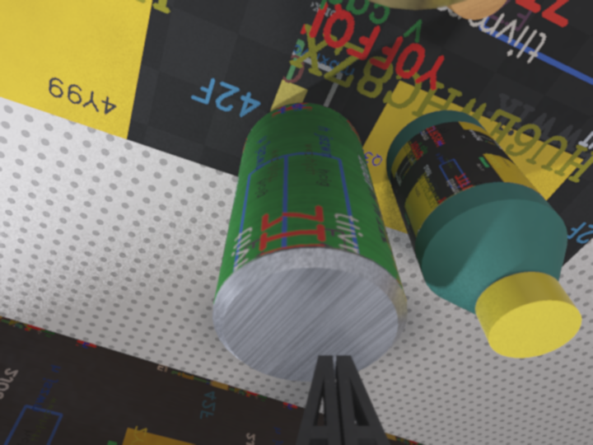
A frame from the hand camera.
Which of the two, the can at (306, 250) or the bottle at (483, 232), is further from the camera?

The bottle, I'd say.

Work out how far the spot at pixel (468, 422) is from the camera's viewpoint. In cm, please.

The spot at pixel (468, 422) sits about 42cm away.

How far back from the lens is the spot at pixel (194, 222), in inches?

Somewhere near 11in.

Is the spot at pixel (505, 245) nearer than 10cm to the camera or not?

nope

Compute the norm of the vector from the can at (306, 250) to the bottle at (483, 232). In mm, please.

About 71mm apart.

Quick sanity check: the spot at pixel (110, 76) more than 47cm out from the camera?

nope

